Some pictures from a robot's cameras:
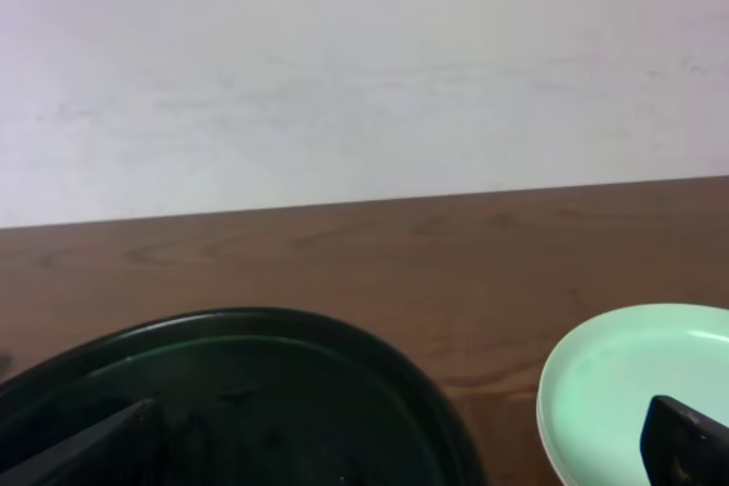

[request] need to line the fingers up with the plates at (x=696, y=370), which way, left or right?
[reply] Right
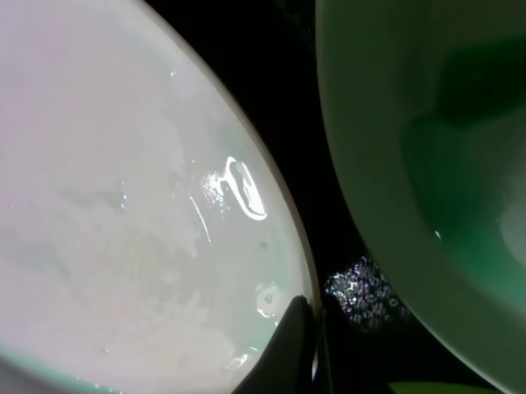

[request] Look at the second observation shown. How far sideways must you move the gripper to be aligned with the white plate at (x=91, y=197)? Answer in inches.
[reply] 2.6 inches left
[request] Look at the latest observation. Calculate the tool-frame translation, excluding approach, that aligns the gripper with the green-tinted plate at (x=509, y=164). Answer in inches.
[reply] 1.7 inches right / 1.8 inches up
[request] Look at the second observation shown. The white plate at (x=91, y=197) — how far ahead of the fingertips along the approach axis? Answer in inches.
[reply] Approximately 0.9 inches
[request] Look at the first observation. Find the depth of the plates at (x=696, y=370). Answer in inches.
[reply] Approximately 12.1 inches
